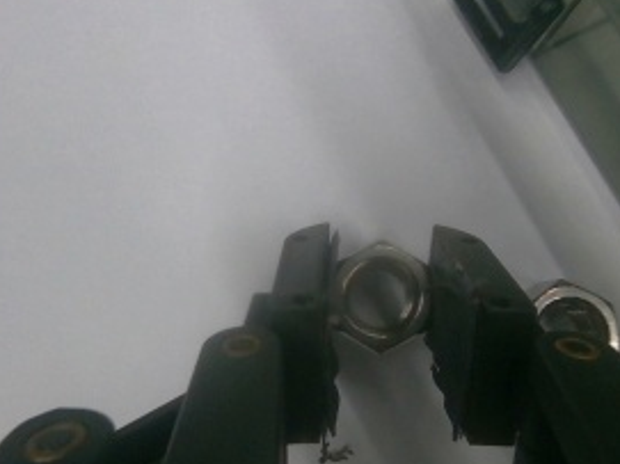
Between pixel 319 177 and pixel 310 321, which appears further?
pixel 319 177

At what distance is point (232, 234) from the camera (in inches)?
4.66

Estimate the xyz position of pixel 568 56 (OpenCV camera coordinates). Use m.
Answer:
(0.056, -0.038, 0.106)

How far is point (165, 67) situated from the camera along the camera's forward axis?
0.415 feet

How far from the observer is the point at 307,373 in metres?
0.072

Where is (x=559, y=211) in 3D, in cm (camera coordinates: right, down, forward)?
(5.9, -0.5, 11.5)

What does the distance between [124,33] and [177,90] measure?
2.1 centimetres

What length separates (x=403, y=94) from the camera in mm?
122

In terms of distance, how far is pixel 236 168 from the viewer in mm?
121

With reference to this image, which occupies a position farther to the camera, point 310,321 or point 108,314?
point 108,314

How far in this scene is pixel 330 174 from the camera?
120 millimetres

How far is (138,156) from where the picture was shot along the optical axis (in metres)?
0.123

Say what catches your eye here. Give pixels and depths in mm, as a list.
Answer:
- hex nut [378, 296]: 100 mm

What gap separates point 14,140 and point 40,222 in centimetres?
2.2

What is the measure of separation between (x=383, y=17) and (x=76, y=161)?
3.31 inches

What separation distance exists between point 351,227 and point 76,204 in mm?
66

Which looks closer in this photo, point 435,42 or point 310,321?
point 310,321

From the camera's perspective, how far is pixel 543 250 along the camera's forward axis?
0.114m
